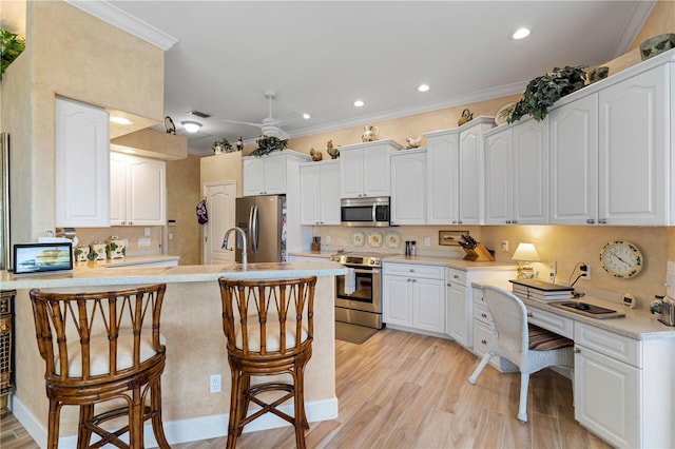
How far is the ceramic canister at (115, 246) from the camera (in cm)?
370.7
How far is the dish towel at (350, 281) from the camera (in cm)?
272.9
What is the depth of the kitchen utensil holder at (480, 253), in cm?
363.7
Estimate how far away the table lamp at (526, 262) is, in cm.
307.6
